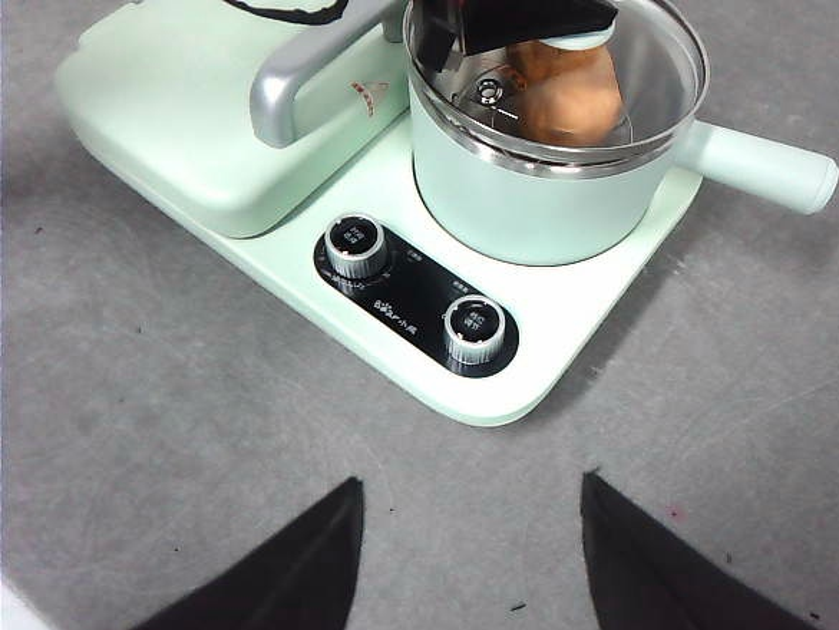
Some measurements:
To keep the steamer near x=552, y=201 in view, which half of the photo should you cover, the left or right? left
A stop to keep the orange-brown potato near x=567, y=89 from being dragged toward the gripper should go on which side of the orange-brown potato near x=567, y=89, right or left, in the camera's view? left
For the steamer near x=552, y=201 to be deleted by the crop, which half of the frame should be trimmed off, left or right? right
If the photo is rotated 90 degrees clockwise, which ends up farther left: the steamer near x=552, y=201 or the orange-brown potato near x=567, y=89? the steamer
